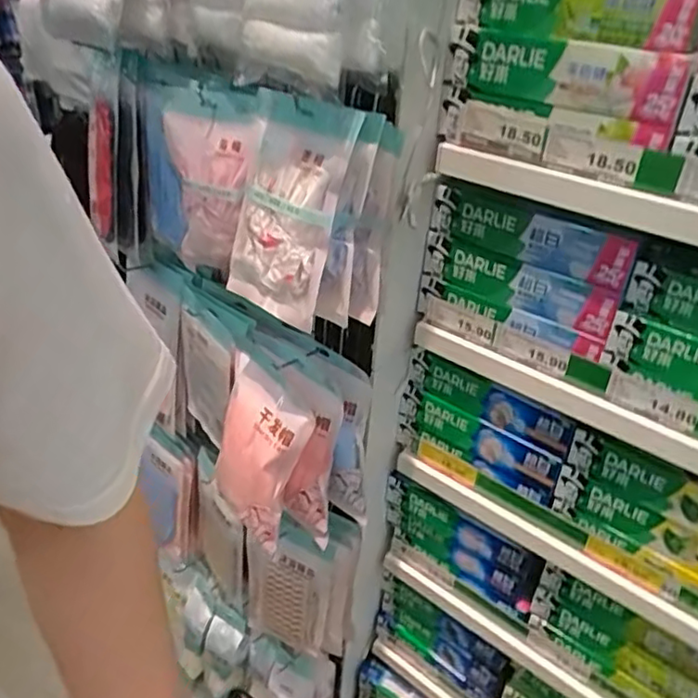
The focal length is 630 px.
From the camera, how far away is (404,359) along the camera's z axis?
0.863 m

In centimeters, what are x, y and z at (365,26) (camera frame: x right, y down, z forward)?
(1.3, -26.4, 51.5)

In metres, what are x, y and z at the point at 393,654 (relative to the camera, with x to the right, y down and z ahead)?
(0.081, 0.560, 1.151)

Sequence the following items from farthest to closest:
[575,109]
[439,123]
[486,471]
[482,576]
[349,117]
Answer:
[482,576]
[486,471]
[439,123]
[575,109]
[349,117]

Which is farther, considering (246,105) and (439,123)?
(439,123)

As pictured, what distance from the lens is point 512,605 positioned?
913 millimetres

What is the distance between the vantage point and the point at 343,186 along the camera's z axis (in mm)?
576

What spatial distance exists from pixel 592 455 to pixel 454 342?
0.208 metres

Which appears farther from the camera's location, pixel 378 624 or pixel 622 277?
pixel 378 624

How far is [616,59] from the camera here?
0.630 meters

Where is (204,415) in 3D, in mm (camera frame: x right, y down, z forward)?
(-208, 96, 908)

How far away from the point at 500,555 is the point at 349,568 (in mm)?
217

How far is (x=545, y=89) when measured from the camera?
2.073 ft

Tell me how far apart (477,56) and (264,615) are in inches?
33.91

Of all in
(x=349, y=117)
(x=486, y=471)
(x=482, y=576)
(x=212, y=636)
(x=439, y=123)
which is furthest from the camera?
(x=212, y=636)

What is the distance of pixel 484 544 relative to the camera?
895 millimetres

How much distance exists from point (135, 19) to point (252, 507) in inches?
21.00

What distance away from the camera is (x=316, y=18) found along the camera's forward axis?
49.9 cm

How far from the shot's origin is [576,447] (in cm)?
75.2

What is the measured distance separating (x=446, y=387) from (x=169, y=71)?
51.7 cm

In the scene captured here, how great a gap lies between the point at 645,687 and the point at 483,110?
75.0 centimetres

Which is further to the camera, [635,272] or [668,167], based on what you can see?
[635,272]

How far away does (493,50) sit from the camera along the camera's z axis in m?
0.644
